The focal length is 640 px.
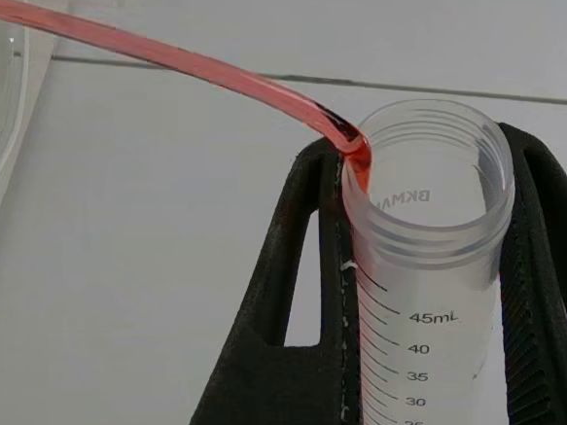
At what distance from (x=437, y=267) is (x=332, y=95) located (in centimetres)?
29.3

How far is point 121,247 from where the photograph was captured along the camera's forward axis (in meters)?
0.373

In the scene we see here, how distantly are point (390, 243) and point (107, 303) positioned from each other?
25.3 cm

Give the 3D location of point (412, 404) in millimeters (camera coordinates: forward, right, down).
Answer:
(175, 36, 53)

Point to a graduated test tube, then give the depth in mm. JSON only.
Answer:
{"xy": [429, 247], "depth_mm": 136}

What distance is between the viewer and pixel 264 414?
4.03 inches

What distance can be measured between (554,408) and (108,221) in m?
0.317

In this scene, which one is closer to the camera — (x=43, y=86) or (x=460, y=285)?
(x=460, y=285)

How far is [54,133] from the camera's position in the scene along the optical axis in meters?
0.405

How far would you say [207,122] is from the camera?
0.410 m

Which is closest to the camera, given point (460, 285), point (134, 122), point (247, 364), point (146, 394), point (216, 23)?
point (247, 364)

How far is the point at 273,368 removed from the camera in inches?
4.31

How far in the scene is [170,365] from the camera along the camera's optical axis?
0.345m

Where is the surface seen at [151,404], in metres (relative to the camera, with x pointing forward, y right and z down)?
(0.337, -0.065, 0.096)

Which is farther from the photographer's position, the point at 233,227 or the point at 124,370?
the point at 233,227

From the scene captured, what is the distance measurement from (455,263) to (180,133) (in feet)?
0.958

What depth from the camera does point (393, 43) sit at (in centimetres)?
43.5

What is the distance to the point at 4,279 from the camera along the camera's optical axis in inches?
14.30
